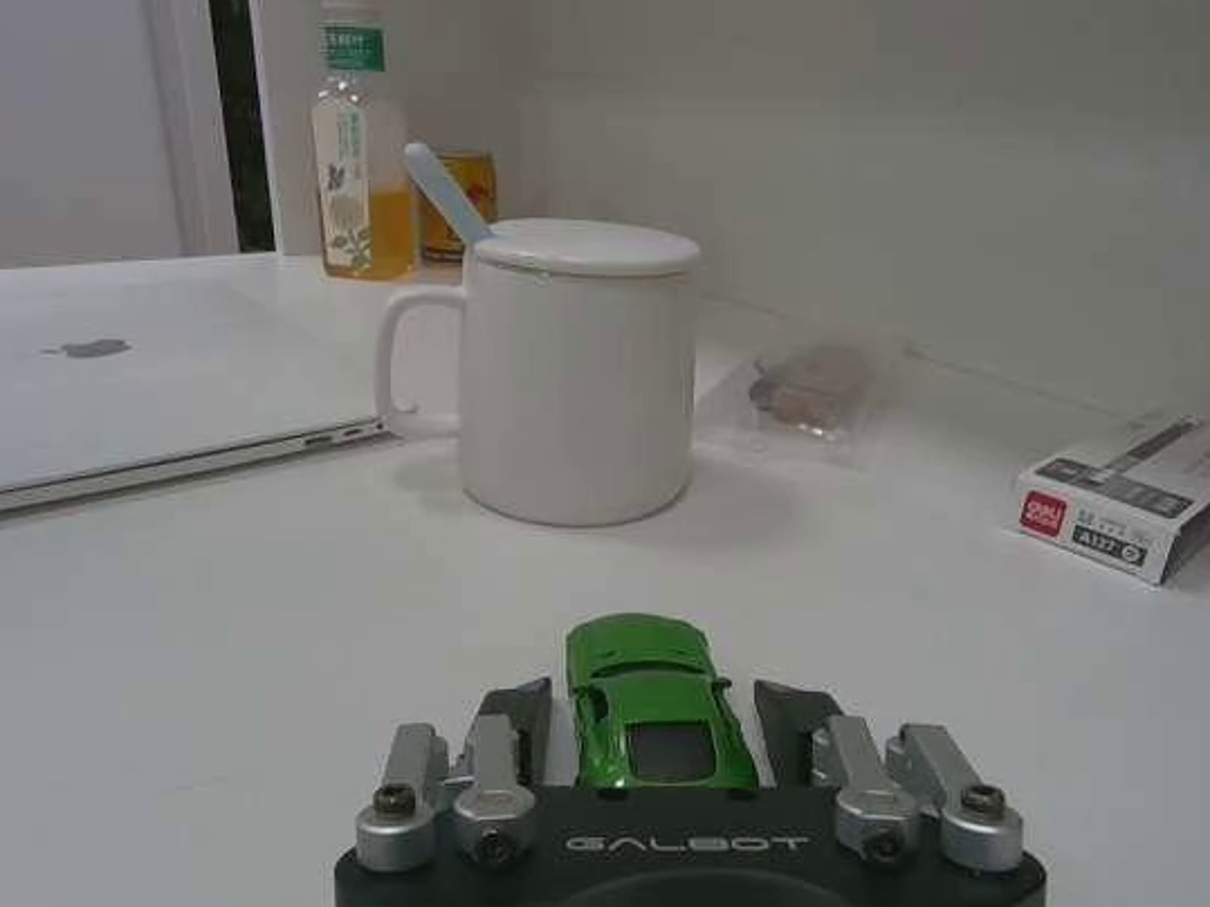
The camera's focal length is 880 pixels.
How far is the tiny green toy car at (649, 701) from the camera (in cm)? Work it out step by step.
Real span ≈ 3.6 cm
Edges: (573, 701), (728, 701)
Apparent span = 728 - 573 = 155 px
Depth = focal length · real span / apparent span = 880 · 3.6 / 155 = 20.4 cm
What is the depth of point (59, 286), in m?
0.618
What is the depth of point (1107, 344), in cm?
46.7
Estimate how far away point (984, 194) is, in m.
0.501
